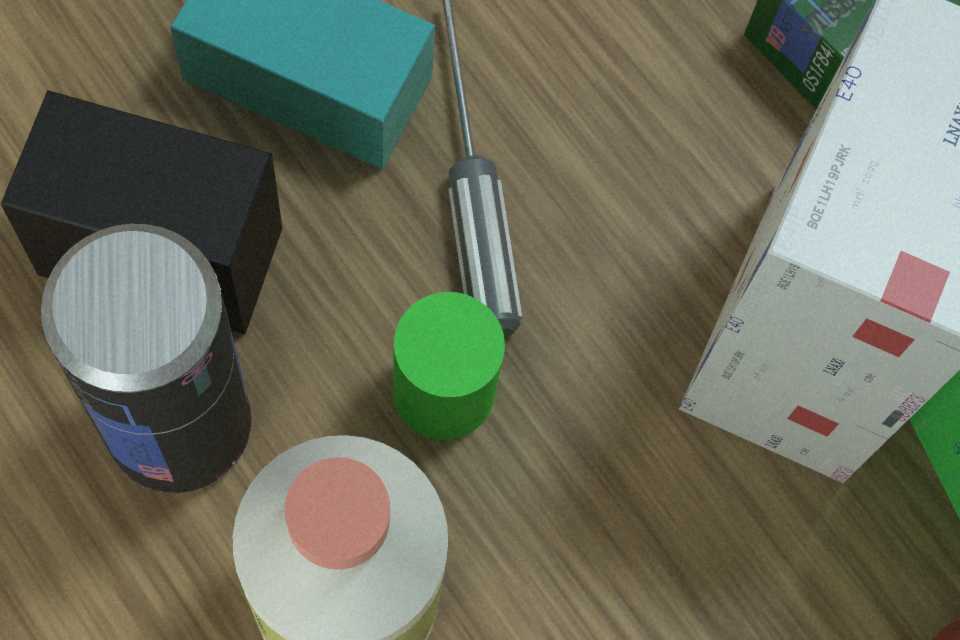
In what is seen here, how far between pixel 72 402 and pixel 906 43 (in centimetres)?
32.2

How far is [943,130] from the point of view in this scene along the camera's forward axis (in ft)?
1.699

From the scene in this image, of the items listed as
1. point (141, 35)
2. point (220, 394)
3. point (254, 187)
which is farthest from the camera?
point (141, 35)

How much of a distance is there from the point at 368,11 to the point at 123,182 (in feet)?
0.392

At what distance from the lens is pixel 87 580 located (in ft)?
2.041

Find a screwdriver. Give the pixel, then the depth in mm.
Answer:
(480, 216), 655 mm

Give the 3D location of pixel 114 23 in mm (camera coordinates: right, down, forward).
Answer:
(-145, -118, 695)

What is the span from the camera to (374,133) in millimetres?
652

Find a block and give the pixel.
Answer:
(312, 65)

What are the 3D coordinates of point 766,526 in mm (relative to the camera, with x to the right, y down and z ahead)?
(105, 76, 642)

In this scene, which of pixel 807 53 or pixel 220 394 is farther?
pixel 807 53

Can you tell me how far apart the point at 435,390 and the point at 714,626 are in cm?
13.6

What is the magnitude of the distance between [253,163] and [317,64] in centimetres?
6.2

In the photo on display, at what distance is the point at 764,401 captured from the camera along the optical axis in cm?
60.8

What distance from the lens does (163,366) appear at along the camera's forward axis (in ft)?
1.674

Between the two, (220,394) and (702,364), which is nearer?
(220,394)

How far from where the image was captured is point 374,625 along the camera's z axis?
1.717ft

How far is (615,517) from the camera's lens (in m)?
0.640

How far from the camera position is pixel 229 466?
2.064 feet
